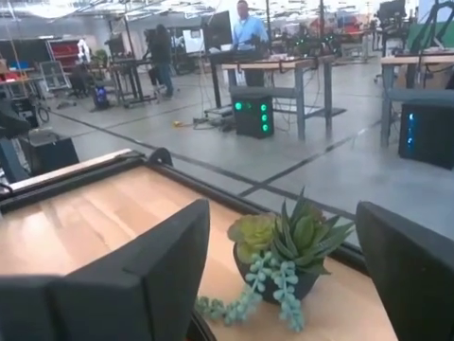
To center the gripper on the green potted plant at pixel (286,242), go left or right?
Right.
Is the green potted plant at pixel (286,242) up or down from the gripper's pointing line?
Down.
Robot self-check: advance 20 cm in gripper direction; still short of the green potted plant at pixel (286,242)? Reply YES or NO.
NO.
